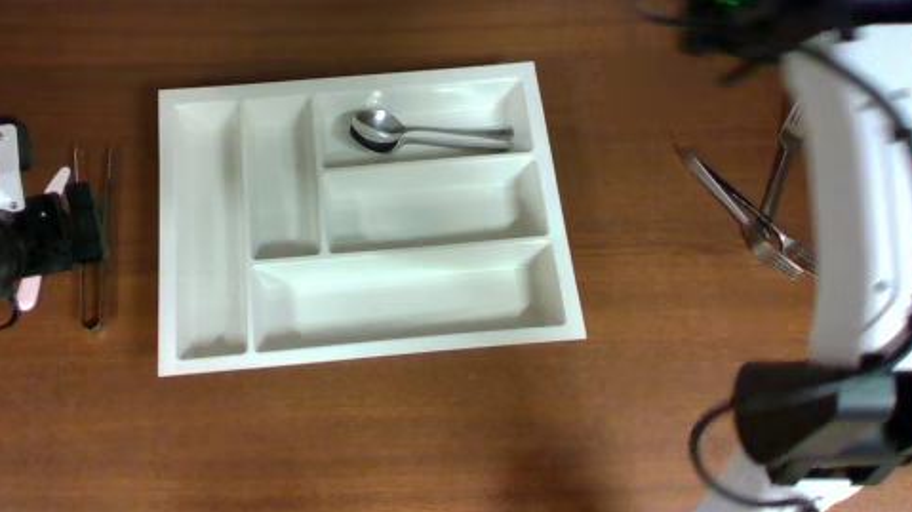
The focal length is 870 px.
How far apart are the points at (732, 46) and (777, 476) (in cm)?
30.9
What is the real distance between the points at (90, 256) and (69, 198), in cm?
5.0
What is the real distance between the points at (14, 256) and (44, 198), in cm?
5.9
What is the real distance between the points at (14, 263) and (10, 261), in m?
0.008
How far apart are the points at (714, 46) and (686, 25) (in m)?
0.026
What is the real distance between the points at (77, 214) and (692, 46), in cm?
50.1
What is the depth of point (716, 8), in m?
0.639
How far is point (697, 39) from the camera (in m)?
0.645
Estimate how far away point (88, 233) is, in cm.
72.0
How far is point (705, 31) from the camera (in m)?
0.643
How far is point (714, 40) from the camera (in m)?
0.642
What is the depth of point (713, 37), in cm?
64.2
